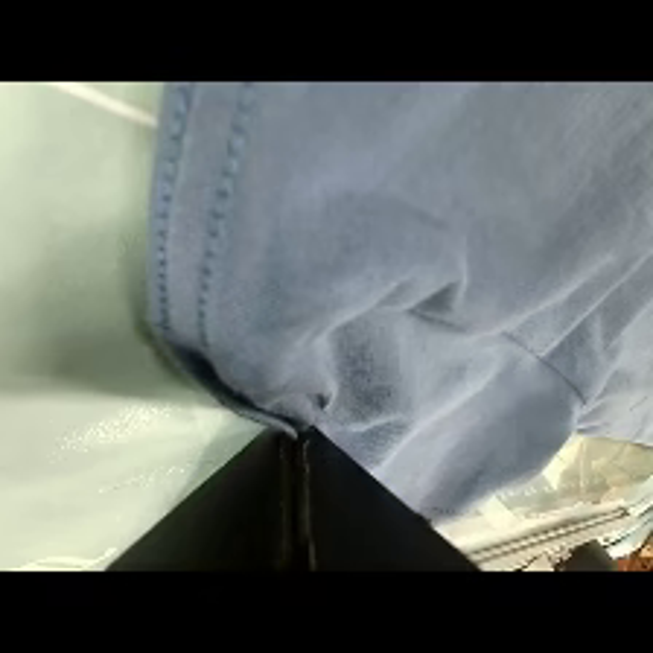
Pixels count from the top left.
camera to the surface at (24, 231) distance pls 3.8 in.
camera to the surface at (91, 123) distance pls 3.5 in.
camera to the surface at (112, 161) distance pls 3.7 in.
camera to the surface at (45, 150) distance pls 3.5 in.
